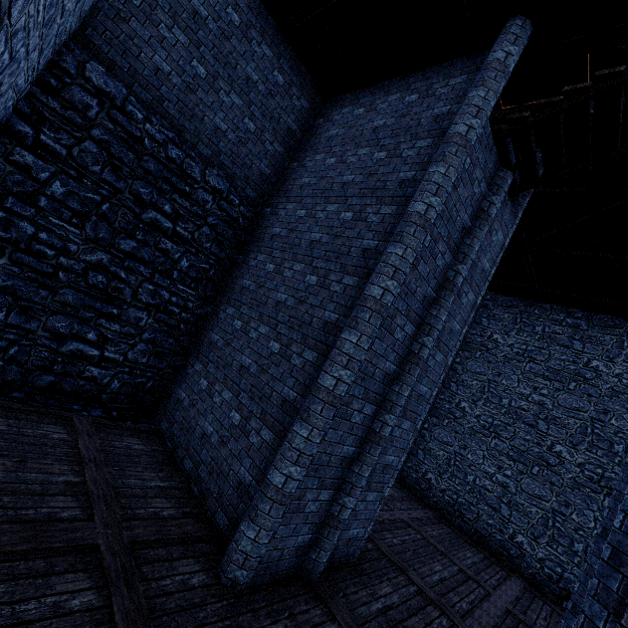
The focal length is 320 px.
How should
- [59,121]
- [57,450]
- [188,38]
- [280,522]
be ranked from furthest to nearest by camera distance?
1. [188,38]
2. [59,121]
3. [57,450]
4. [280,522]

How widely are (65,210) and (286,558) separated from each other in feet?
22.7

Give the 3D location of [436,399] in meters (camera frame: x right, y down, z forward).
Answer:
(5.72, 3.99, 14.87)

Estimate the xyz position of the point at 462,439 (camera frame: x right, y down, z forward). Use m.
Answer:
(6.34, 5.34, 13.59)

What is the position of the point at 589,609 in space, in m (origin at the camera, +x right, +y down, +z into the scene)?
(2.85, 3.06, 3.30)

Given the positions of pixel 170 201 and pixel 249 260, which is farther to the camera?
pixel 249 260

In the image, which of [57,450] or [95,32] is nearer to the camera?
[57,450]

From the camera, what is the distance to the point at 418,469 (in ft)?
46.4

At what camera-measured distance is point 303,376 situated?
5.39m

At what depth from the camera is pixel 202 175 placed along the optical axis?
7.37 m

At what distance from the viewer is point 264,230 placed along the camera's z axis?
27.1ft

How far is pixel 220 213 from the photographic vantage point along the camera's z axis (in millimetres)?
7815

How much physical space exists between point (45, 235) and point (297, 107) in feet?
22.3

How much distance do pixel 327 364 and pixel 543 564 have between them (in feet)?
40.0

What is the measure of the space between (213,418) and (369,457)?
3123mm

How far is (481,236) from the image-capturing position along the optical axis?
586 centimetres

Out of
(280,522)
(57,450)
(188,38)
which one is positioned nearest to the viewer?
(280,522)

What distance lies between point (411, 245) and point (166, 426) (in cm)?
648

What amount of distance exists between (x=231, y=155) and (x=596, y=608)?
972 centimetres

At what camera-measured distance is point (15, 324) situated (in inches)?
221

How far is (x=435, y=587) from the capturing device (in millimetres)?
7034

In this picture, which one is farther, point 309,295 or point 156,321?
point 156,321

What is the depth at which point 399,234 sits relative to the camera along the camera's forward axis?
4.90m
